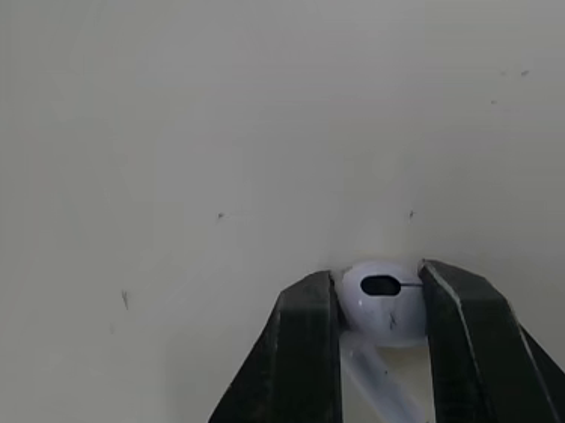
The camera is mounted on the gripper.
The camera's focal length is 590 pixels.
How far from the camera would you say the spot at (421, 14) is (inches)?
3.9
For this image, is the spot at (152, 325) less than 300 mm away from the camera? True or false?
True
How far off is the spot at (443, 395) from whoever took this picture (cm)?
7.7
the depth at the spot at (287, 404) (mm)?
67
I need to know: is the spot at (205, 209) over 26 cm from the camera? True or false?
False
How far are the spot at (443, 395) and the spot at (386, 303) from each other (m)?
0.018
